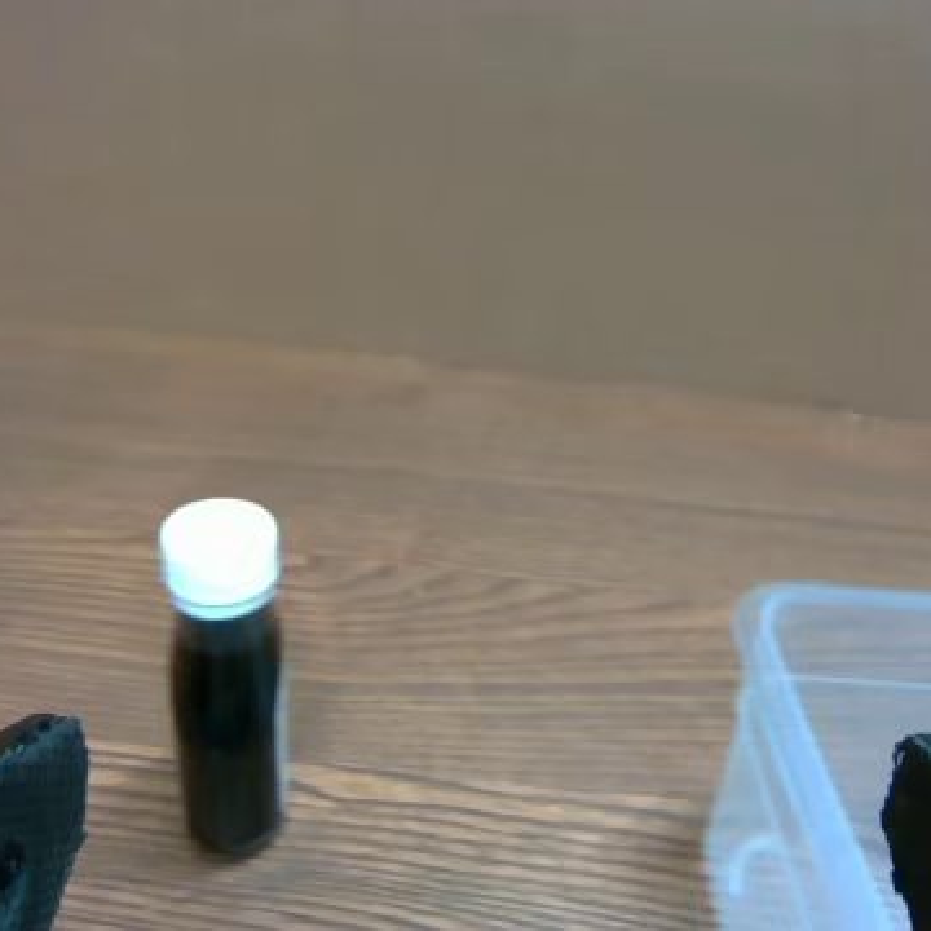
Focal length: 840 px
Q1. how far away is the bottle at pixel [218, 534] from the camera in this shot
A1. 22.7 cm

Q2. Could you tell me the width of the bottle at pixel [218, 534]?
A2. 3.0 cm

